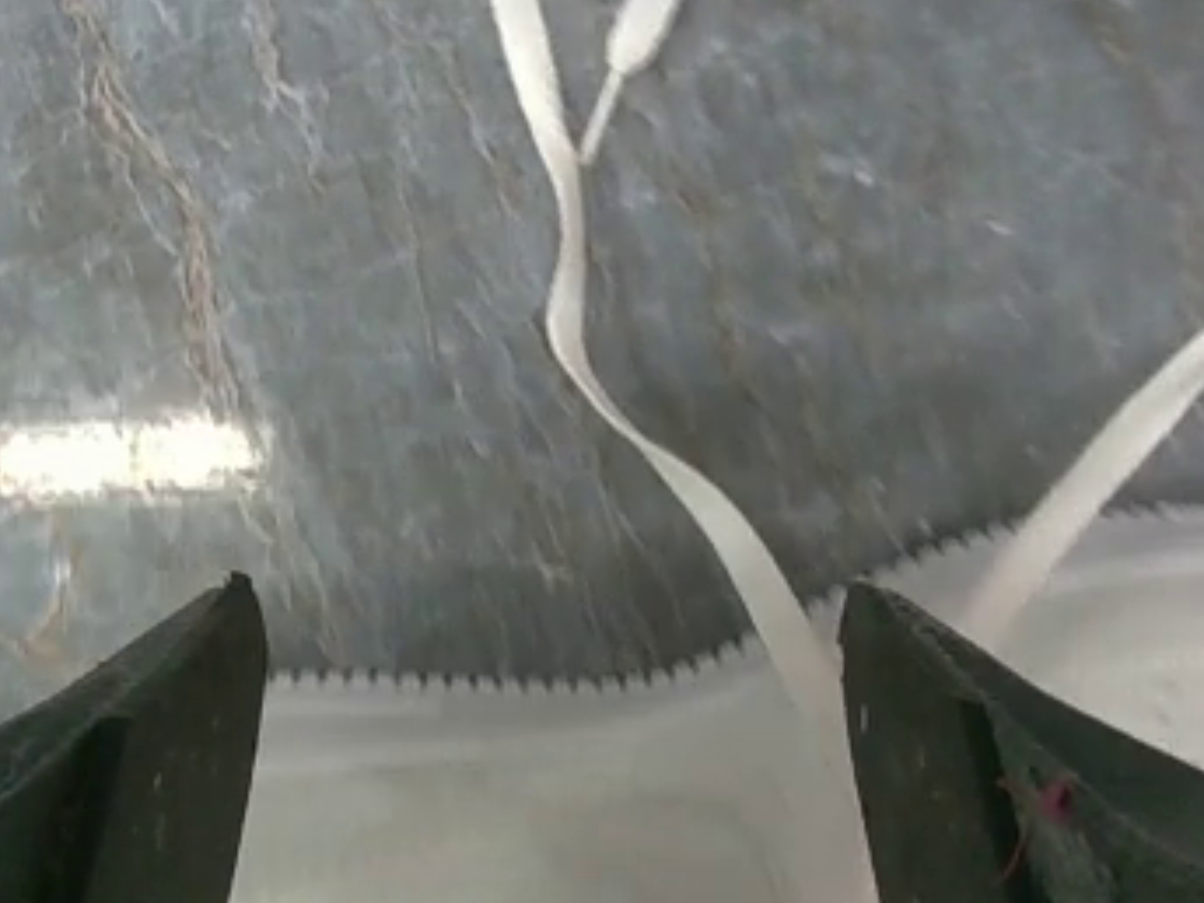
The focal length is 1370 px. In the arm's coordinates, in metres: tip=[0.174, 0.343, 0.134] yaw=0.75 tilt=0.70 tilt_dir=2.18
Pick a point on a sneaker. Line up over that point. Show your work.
Sneaker: pixel (540, 901)
Spot straight below the gripper: (487, 442)
Offset right in the picture ≈ 0.001 m
Offset up in the picture ≈ -0.047 m
Picture right, in the arm's axes = (cos(yaw), sin(yaw)) = (cos(0.75), sin(0.75)) = (0.732, 0.682)
Picture up, in the arm's axes = (-sin(yaw), cos(yaw)) = (-0.682, 0.732)
Move = offset right × picture right + offset up × picture up = 0.001 × (0.732, 0.682) + (-0.047) × (-0.682, 0.732) = (0.033, -0.034) m
Goal = tip + move = (0.174, 0.343) + (0.033, -0.034) = (0.207, 0.309) m
Length of the move = √(0.033² + (-0.034)²) = 0.047 m
Lined up to begin with (within 0.02 m)? 0.047 ≥ 0.02, so no
